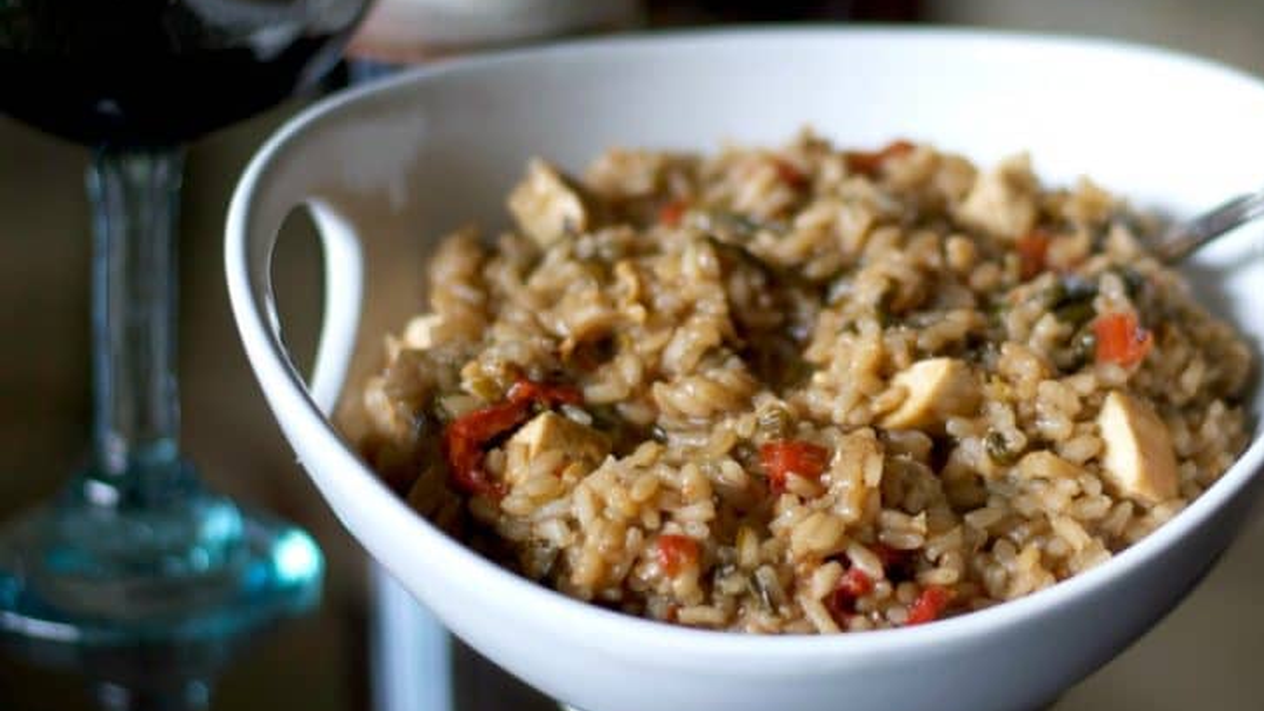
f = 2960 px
Give an estimate of the overall length of the wine glass stem at (134, 315). [inches]
2.5
Roughly how far is the wine glass stem at (134, 315) from the risotto at (805, 383) in the actual scene? [inches]
5.7
Determine the physical width of the wine glass stem at (134, 315). [inches]
0.6
